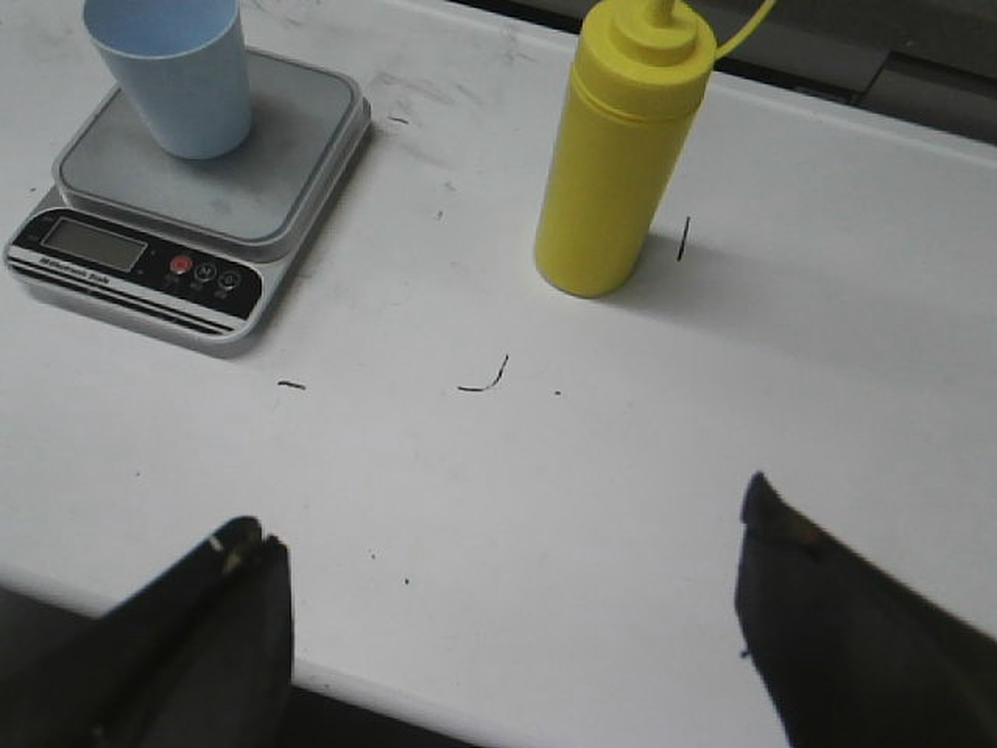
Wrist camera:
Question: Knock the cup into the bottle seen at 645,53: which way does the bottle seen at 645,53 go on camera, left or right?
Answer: right

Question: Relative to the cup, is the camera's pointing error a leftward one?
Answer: no

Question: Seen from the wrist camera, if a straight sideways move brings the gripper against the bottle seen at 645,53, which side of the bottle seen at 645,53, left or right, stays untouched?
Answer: right

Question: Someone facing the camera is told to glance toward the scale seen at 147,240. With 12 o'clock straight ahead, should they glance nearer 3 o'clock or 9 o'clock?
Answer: 3 o'clock

